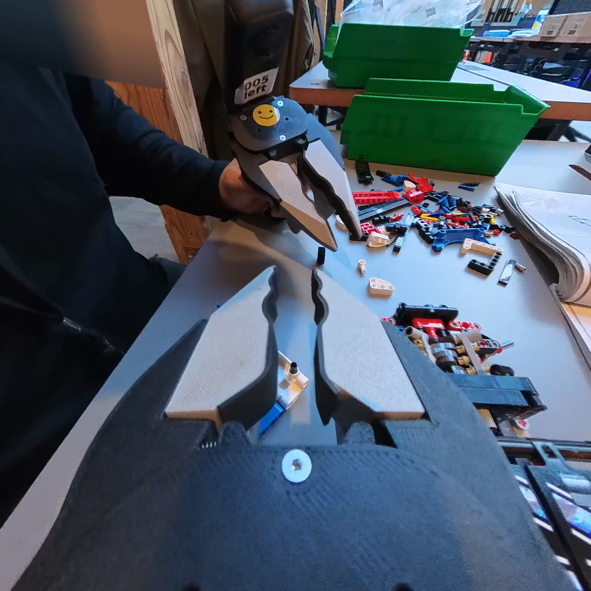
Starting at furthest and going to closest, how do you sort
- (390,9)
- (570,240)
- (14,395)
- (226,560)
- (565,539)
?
(390,9) → (570,240) → (14,395) → (565,539) → (226,560)

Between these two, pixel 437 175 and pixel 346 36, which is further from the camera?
pixel 346 36

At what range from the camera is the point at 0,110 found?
0.167 m

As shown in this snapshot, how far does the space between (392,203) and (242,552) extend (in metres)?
0.390

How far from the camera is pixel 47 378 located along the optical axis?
7.97 inches

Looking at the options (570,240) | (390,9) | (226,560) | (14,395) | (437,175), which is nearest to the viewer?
(226,560)

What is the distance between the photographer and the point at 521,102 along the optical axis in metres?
0.431

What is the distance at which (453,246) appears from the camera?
30.0 centimetres

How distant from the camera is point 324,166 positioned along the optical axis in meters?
0.231

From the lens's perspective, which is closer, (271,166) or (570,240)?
(271,166)

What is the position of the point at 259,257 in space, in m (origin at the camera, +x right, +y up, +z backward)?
(-0.041, 0.044, -0.286)

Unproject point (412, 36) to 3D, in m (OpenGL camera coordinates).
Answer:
(0.242, 0.537, -0.515)

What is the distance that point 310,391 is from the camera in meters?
0.181

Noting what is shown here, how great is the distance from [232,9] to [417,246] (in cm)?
26.5

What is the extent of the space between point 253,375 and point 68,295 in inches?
9.08

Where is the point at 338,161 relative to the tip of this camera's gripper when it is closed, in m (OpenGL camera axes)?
(0.041, 0.113, -0.081)

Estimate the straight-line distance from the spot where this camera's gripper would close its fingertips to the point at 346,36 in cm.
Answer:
64.5

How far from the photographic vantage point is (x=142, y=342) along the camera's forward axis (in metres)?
0.208

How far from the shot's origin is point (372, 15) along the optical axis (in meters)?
0.517

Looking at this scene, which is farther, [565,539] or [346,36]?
[346,36]

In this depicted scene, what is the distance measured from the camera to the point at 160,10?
640 millimetres

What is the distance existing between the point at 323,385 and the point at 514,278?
0.296m

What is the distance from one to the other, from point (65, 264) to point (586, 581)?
1.094 feet

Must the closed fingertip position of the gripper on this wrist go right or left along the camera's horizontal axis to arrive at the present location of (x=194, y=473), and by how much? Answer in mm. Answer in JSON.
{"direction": "left", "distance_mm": 19}

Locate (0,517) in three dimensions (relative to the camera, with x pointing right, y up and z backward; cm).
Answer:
(-23.7, -17.8, -19.9)

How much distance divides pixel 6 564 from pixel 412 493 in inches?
8.02

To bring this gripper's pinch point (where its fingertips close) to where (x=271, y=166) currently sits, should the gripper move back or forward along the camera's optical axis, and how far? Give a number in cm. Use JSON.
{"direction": "forward", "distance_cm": 7.3}
